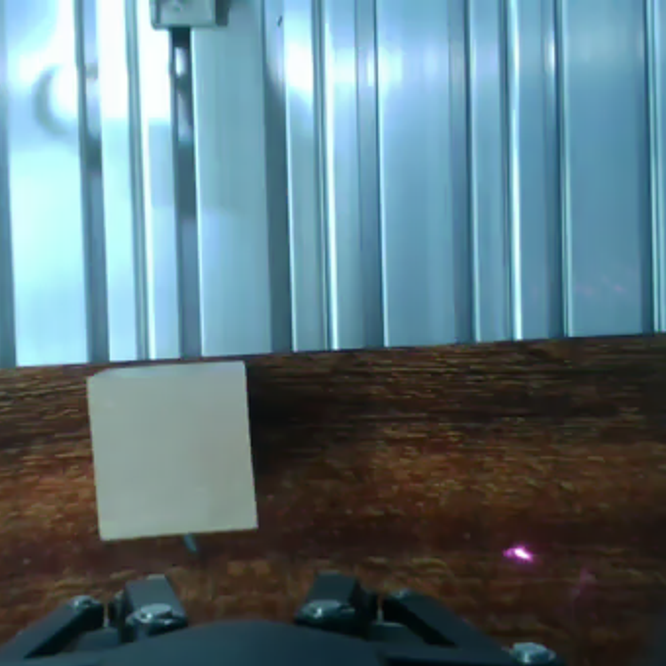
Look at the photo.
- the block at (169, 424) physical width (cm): 5.6
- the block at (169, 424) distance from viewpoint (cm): 31.8
